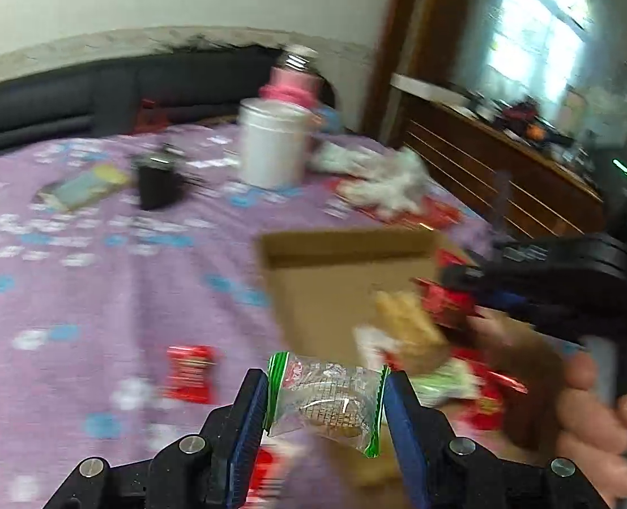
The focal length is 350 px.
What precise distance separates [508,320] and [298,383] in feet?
0.817

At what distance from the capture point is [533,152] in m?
0.833

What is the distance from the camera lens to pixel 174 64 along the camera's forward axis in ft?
3.942

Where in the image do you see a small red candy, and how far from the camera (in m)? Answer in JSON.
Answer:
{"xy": [188, 372], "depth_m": 0.203}

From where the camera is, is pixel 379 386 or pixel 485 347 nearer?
pixel 379 386

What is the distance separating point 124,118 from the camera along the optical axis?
112.7 cm

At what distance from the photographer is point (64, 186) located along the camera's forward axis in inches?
14.89

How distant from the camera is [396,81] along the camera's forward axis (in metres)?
1.311

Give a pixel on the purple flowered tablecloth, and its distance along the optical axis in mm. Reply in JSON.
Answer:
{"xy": [46, 305], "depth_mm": 227}

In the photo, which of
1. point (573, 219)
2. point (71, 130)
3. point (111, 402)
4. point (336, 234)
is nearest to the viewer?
point (111, 402)

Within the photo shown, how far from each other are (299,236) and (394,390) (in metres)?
0.219

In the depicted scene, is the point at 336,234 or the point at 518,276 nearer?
the point at 518,276

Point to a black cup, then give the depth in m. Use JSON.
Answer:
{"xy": [158, 183], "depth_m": 0.357}

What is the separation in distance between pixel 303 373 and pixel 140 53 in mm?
1672

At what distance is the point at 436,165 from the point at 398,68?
0.644 metres

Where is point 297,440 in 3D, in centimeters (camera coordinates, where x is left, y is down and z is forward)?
(1.1, 11.1, 18.8)

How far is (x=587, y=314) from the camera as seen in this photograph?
0.135 metres

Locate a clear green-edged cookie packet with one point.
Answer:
[324, 400]

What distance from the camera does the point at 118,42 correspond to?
1.162m

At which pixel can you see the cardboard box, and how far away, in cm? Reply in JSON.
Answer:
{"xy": [313, 287], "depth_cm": 30.7}

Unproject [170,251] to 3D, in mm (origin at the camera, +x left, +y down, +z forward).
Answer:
(134, -5, 308)

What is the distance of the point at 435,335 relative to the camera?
10.29 inches
